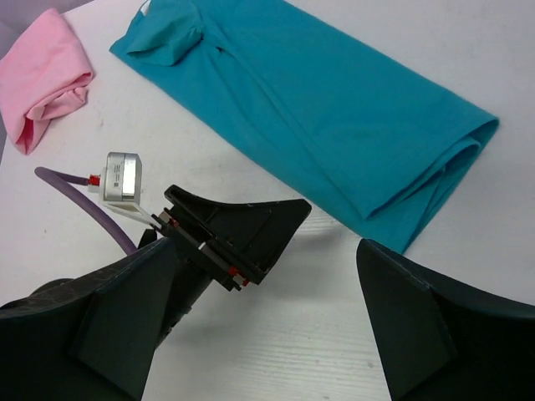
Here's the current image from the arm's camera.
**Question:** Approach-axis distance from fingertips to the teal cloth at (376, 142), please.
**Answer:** 19.6 centimeters

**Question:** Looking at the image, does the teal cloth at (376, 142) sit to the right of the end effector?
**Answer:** yes

